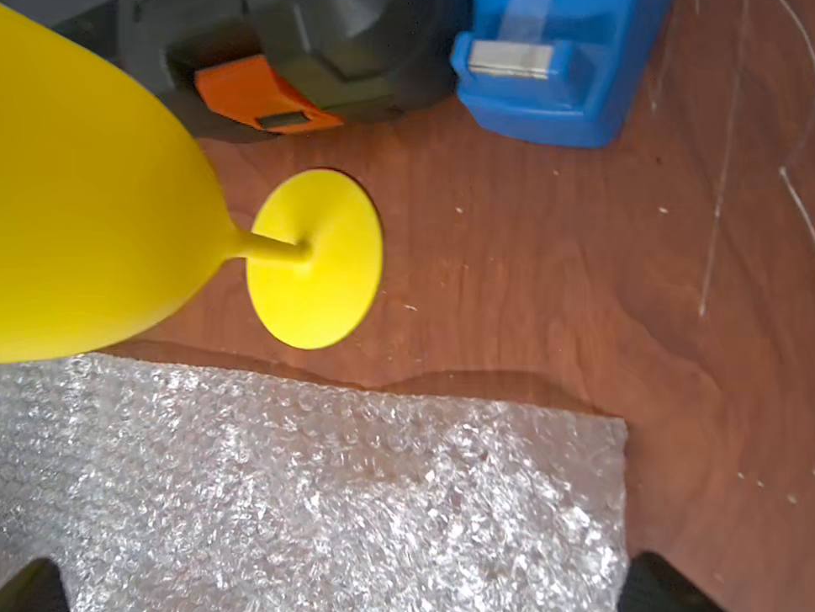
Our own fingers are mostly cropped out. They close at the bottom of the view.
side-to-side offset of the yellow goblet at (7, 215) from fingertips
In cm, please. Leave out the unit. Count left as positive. 6.5
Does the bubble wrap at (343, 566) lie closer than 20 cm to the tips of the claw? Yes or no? Yes.
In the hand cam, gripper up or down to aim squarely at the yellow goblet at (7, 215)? up
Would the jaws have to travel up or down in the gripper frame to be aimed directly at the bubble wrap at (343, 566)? down
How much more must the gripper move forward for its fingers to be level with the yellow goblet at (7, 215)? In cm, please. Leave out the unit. 3.6
